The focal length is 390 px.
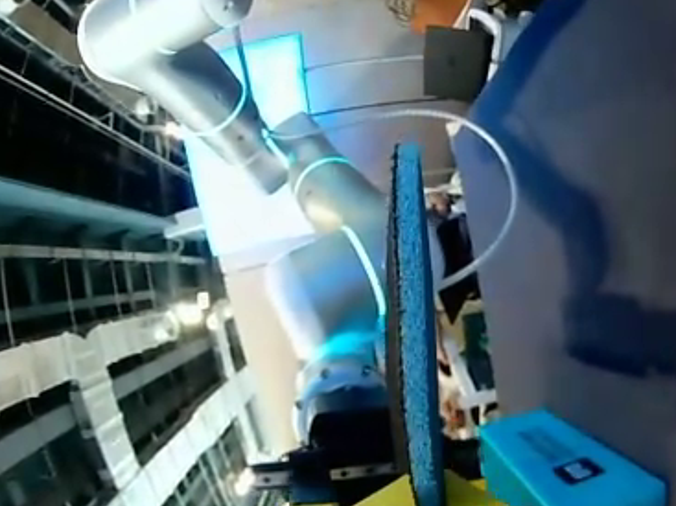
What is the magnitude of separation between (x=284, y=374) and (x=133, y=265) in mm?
3814

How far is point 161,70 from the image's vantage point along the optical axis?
1.290 ft

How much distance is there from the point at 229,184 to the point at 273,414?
5.027ft

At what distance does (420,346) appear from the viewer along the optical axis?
0.09m

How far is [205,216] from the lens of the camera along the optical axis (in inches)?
76.94

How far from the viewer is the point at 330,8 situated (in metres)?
2.12

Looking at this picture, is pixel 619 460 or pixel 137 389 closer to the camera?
pixel 619 460

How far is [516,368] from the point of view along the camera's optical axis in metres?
0.74

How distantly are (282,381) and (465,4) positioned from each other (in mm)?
2371

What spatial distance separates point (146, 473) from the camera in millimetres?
3839

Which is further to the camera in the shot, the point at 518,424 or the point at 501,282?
the point at 501,282

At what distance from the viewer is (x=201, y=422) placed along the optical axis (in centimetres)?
536.4

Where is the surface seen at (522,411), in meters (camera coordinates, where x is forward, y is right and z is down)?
(0.727, 0.394, 0.342)

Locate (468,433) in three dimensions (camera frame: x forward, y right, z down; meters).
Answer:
(1.623, 0.599, 0.852)

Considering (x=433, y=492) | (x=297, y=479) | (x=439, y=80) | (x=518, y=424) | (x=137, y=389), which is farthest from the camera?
(x=137, y=389)

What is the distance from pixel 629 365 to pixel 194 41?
620 millimetres

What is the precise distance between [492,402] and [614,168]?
1.43 meters

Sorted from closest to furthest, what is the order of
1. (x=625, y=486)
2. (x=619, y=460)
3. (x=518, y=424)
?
1. (x=625, y=486)
2. (x=619, y=460)
3. (x=518, y=424)

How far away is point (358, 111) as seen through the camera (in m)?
2.04

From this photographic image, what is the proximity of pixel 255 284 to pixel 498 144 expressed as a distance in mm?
1882

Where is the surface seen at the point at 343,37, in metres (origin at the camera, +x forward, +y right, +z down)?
(2.031, -0.042, -1.256)

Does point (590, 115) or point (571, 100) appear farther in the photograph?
point (571, 100)

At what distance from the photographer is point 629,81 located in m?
0.29
